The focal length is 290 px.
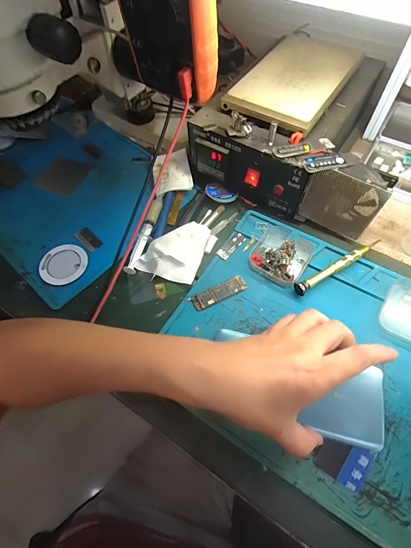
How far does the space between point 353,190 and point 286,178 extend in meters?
0.071

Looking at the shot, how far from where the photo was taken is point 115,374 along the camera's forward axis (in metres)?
0.223

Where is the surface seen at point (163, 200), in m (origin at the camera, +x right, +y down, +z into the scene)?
(-0.056, -0.100, 0.399)

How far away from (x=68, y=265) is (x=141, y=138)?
246 millimetres

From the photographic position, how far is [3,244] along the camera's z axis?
376 millimetres

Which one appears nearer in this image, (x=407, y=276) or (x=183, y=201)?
(x=407, y=276)

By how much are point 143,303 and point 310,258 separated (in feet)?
0.670

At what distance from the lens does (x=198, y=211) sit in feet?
1.292

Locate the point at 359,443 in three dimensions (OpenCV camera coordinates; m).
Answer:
(0.133, 0.146, 0.255)

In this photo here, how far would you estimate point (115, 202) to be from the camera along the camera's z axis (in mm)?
434

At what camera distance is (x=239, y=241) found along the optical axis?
1.220 ft

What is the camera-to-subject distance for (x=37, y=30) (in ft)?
0.805

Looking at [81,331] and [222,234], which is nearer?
[81,331]

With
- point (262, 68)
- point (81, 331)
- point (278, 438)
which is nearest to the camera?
point (278, 438)

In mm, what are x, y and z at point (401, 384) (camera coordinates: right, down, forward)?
(189, 107, 285)

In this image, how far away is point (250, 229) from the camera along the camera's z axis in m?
0.381

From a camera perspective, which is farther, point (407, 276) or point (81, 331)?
point (407, 276)

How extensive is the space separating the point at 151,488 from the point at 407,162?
0.619m

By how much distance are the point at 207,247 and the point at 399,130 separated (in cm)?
40.3

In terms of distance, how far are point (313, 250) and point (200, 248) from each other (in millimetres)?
138

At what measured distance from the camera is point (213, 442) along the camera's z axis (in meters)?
0.281

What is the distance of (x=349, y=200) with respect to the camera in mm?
329

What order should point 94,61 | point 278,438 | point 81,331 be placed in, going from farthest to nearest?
point 94,61 > point 81,331 > point 278,438
